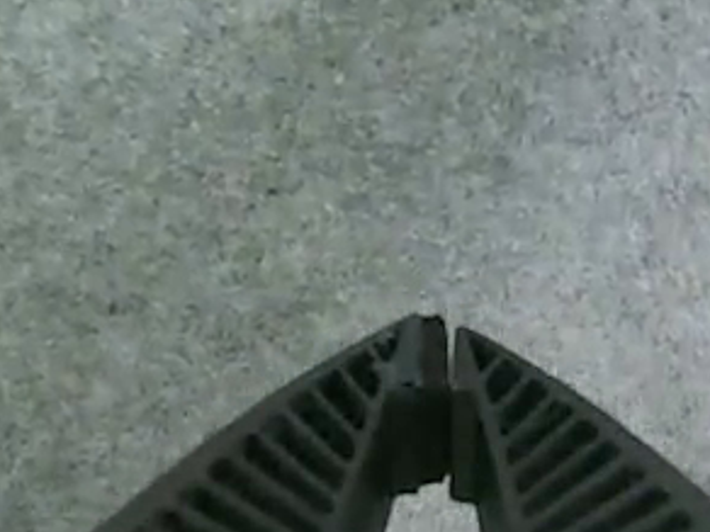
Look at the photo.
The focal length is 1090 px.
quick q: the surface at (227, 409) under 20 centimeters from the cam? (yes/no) No.
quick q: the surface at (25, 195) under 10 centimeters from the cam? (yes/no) No.
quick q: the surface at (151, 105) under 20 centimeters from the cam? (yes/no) No.
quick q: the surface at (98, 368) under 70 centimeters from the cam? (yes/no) Yes.
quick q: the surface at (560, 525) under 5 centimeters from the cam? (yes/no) No.
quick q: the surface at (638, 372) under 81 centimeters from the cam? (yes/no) Yes.
